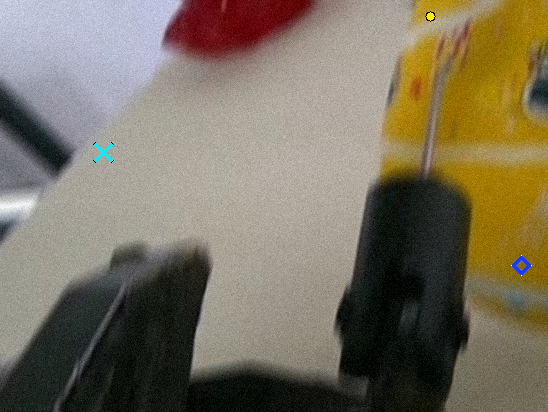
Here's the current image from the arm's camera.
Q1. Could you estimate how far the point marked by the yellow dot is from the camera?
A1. Roughly 22.8cm.

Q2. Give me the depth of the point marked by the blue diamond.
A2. Roughly 20.5cm.

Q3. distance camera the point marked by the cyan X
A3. Roughly 78.8cm.

